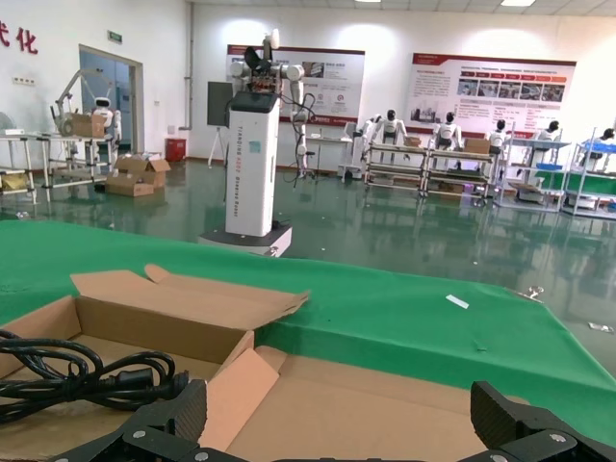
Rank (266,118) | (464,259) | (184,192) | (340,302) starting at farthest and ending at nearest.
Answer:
1. (184,192)
2. (464,259)
3. (266,118)
4. (340,302)

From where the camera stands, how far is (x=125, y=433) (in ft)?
0.351

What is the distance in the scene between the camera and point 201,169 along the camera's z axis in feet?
21.152

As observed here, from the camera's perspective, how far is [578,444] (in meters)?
0.101

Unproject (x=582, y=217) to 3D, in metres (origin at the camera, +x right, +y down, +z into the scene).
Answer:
(3.851, -0.229, 5.268)

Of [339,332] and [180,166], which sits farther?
[180,166]

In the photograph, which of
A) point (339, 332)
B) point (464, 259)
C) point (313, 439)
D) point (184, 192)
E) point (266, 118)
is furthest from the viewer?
point (184, 192)

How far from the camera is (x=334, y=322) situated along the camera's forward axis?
1.825 ft

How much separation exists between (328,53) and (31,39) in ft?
13.434

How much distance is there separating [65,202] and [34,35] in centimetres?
219.6

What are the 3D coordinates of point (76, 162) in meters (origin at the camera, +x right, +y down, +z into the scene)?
(-3.039, -0.926, 4.862)

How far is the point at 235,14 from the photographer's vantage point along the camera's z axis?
640.5 centimetres

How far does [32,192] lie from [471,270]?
4.587 meters

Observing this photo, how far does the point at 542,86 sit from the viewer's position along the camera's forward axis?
5.822m

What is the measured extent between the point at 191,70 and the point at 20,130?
3239 mm

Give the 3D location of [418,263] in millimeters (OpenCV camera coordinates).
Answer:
(913, 253, 3185)

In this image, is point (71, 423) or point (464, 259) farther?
point (464, 259)

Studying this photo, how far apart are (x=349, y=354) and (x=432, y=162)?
5.819 meters

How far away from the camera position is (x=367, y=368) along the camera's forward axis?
47.8 cm

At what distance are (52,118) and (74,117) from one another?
1.783 feet

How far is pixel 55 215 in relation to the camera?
143.81 inches

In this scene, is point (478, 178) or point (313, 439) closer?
point (313, 439)

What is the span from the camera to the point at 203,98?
6.786 metres
